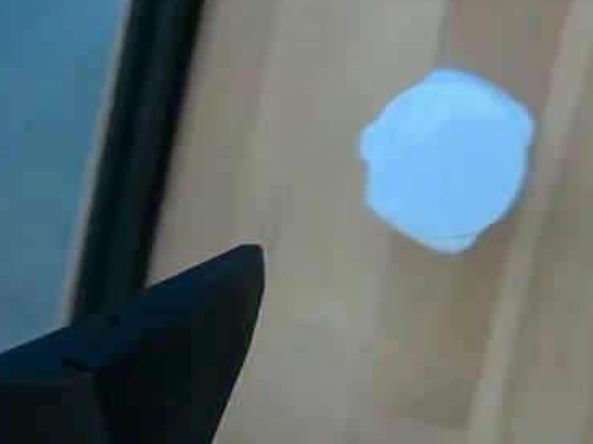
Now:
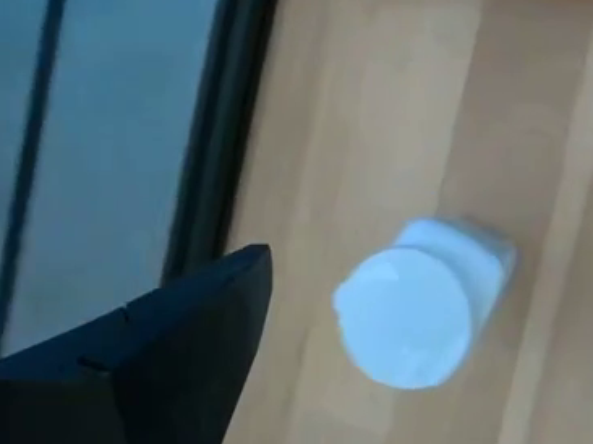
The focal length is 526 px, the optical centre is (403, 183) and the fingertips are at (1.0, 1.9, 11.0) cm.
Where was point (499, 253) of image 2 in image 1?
[524, 105]
